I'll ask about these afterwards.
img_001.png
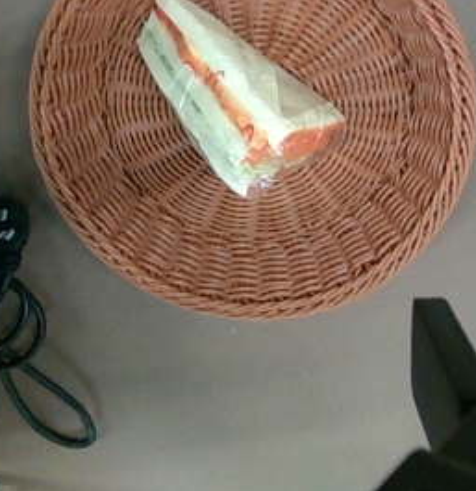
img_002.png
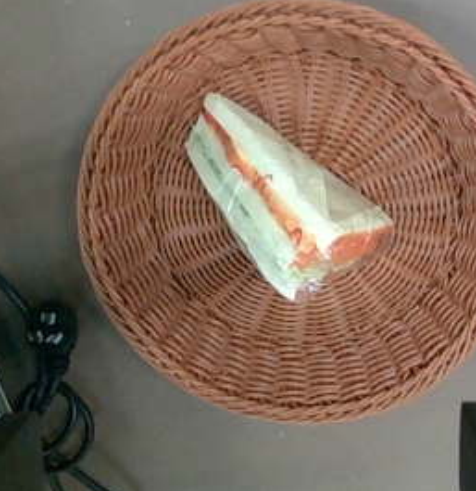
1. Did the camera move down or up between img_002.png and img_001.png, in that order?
down
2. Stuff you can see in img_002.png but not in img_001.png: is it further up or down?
up
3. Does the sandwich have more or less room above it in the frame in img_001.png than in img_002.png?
less
